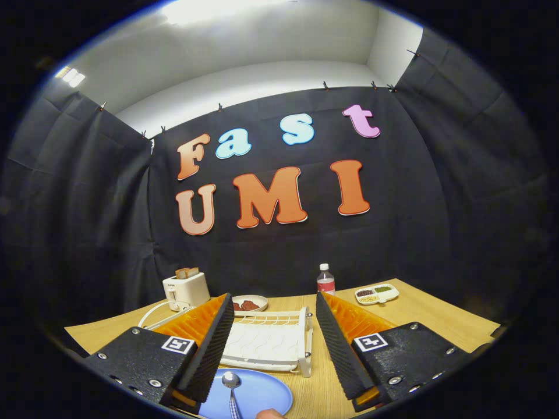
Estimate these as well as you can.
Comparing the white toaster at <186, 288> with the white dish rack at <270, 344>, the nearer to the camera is the white dish rack.
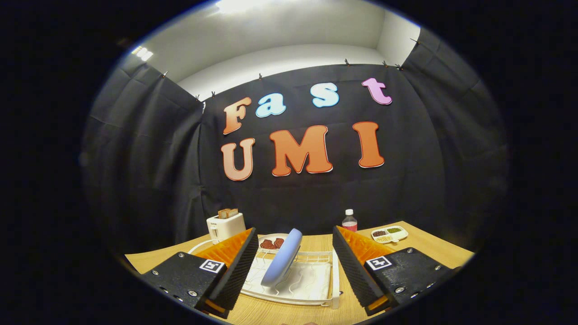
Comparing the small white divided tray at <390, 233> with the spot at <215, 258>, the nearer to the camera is the spot at <215, 258>.
